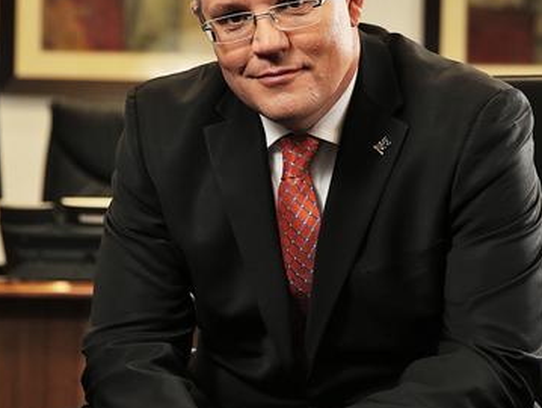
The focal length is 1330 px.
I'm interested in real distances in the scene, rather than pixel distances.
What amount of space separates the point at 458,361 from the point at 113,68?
3.18 meters

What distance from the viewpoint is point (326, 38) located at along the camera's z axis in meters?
1.91

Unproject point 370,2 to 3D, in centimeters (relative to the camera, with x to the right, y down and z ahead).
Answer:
(36, -72, 478)

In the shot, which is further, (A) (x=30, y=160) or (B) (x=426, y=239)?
(A) (x=30, y=160)

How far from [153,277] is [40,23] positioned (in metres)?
2.95

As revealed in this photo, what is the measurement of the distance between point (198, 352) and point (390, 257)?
38 centimetres

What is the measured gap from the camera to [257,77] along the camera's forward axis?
6.23 feet

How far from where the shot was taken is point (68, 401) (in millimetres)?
3140

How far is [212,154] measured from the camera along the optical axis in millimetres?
1981

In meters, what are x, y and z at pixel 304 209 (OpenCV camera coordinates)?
(0.05, 0.01, 1.94)

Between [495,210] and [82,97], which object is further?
[82,97]

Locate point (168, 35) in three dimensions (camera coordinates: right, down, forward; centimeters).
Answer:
(-37, -60, 478)

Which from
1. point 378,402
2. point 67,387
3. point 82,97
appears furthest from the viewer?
point 82,97

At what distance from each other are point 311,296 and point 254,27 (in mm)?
387

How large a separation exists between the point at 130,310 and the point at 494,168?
57 cm

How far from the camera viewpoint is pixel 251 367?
1967 mm

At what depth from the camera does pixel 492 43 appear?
15.7 feet

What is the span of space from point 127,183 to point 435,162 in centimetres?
47

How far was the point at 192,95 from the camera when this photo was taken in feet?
6.81

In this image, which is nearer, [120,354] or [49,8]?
[120,354]

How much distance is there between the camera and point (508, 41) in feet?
15.7

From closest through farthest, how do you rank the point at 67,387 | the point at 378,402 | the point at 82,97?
1. the point at 378,402
2. the point at 67,387
3. the point at 82,97

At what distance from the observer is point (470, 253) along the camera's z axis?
1850 millimetres
